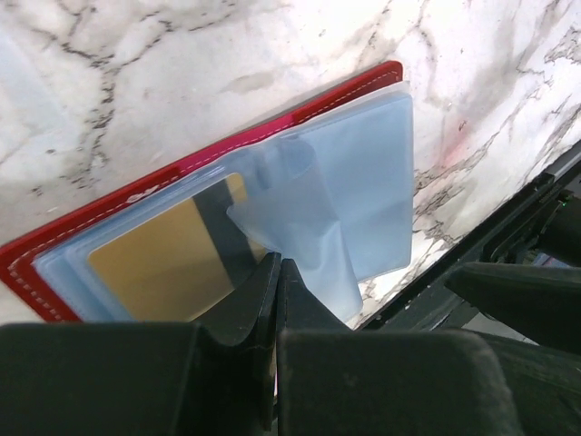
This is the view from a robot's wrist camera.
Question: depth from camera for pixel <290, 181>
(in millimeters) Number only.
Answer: 139

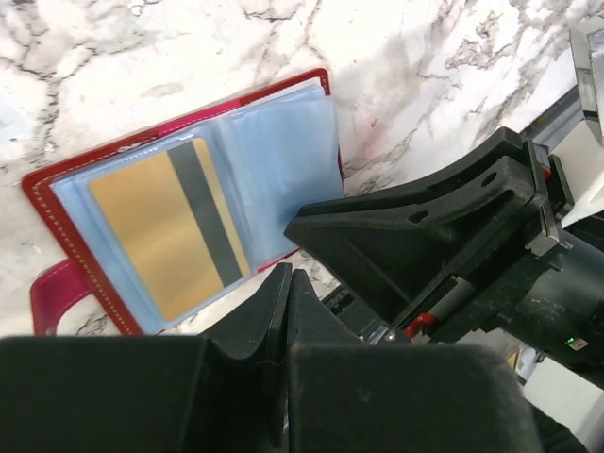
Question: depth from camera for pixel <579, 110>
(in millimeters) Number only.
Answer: 445

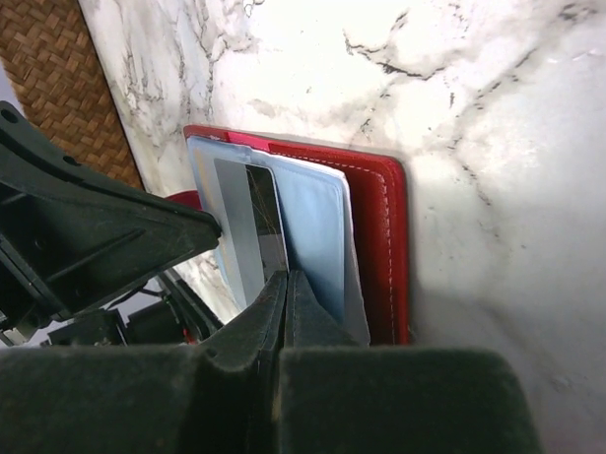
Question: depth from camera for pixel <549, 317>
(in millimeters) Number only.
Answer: 76

